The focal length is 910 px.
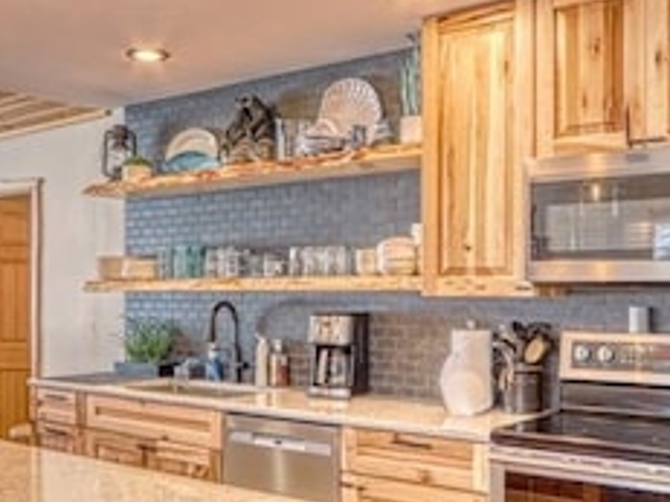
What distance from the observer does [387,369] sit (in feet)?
12.7

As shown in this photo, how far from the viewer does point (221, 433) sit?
11.9ft

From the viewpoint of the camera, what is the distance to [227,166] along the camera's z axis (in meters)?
4.06

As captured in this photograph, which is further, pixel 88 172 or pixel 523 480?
pixel 88 172

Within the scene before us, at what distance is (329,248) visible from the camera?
4.02m

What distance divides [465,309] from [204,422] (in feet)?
3.79

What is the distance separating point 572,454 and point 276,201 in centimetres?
209

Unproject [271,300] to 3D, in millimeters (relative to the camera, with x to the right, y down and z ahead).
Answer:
(-308, 240, 4302)

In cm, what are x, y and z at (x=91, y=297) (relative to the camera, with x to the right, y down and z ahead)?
(-145, 28, 532)

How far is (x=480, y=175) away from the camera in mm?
3274

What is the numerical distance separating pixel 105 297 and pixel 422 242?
8.08 feet

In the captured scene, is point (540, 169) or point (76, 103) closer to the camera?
point (540, 169)

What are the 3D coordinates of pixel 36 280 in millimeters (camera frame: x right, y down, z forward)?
(-1913, 192, 5731)

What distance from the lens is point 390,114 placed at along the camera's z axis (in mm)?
3900

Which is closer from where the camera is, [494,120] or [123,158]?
[494,120]

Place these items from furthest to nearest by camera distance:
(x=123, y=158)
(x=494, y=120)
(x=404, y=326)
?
1. (x=123, y=158)
2. (x=404, y=326)
3. (x=494, y=120)

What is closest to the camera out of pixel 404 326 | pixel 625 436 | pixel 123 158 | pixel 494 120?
pixel 625 436

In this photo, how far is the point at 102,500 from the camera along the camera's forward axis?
1809 millimetres

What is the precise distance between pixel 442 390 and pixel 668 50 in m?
1.41

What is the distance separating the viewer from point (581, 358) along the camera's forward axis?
3213 millimetres

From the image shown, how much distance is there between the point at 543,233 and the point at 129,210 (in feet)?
8.97

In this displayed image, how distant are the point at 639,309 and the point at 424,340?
0.93 metres

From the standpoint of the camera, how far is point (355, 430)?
3224mm
